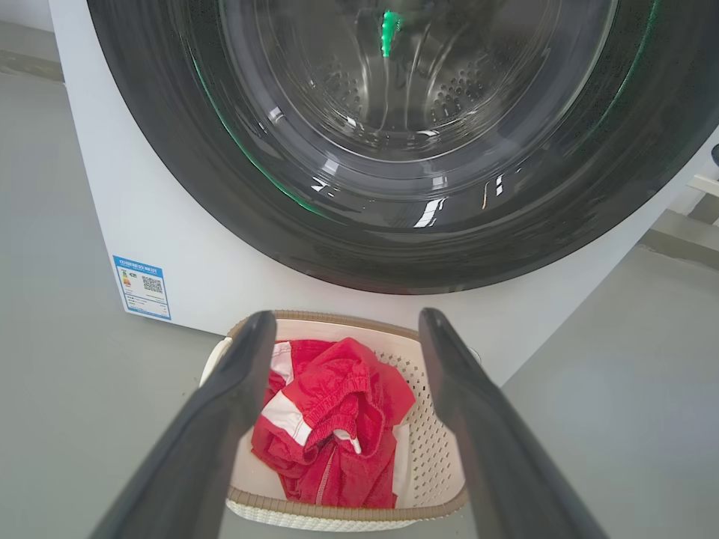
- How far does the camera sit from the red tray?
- Red tray not visible.
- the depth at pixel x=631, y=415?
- 73.9 cm.
